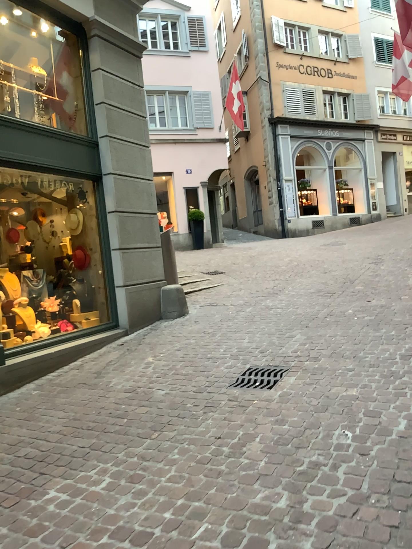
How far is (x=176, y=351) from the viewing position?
4727 millimetres

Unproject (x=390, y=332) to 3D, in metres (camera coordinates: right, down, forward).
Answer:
(1.72, 0.59, 4.26)

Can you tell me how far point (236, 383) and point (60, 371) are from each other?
1956mm

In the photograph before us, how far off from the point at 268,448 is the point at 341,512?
0.64m

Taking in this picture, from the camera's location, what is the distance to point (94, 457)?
2721mm

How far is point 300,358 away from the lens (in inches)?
156

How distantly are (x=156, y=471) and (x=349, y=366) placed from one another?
5.91 ft

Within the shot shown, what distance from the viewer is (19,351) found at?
478 centimetres

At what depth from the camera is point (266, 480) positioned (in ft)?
7.22

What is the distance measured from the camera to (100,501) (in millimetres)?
2271

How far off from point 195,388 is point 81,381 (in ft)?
3.83

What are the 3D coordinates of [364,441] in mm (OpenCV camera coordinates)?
(845, 917, 2428)

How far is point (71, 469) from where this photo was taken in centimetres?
261

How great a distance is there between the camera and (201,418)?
3.04 m

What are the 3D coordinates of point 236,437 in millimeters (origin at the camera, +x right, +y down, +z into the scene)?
(182, 991, 2688)

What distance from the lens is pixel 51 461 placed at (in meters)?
2.74
